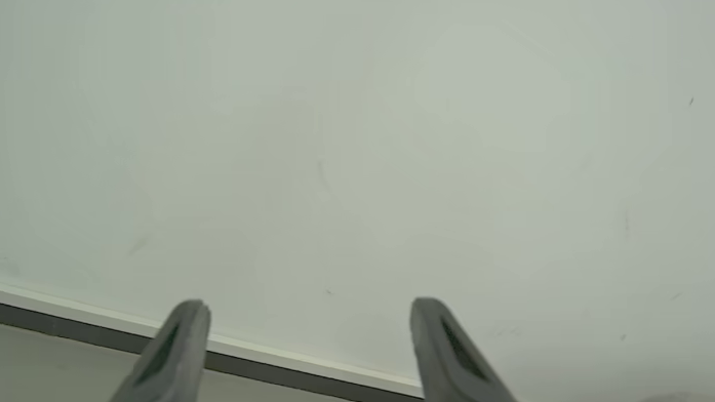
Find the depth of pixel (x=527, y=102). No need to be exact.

65 cm.

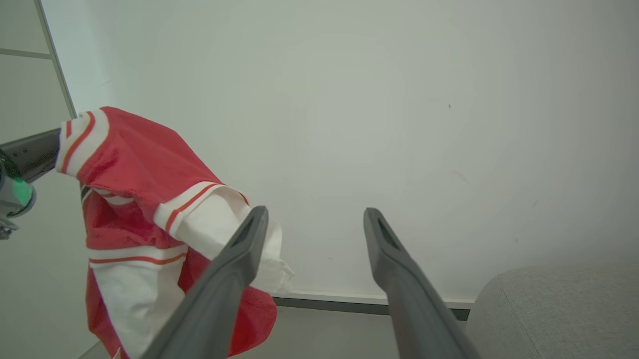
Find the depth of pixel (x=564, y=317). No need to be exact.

28 cm.

